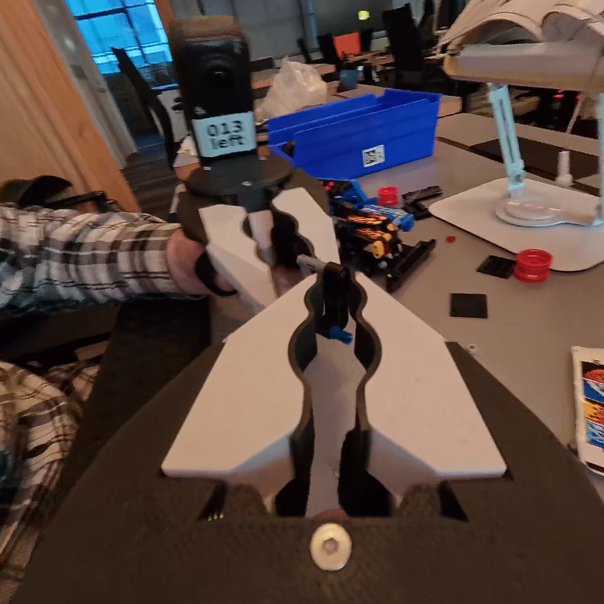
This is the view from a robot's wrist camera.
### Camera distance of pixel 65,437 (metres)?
0.294 m

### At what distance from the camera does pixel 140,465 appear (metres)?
0.067 m

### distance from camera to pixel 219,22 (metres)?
0.201 m

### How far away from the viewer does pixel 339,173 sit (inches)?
24.8 in

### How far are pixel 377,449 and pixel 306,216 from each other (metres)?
0.160 m

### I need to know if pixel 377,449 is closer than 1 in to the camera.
No

